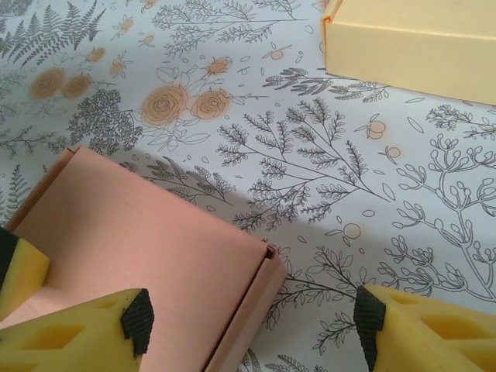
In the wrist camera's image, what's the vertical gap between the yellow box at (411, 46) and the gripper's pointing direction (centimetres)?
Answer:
up 7.1
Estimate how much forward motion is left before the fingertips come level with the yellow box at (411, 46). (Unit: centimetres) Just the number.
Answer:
11.5
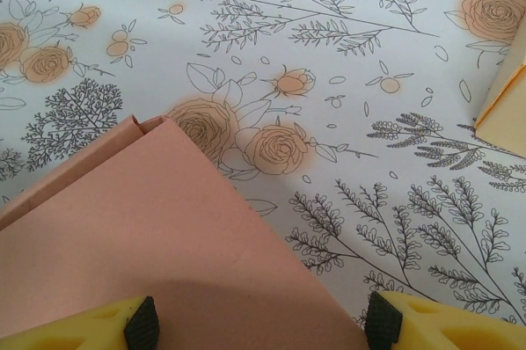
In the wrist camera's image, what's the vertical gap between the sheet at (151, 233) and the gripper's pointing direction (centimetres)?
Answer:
up 1.3
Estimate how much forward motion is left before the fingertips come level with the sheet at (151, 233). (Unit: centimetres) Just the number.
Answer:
1.9
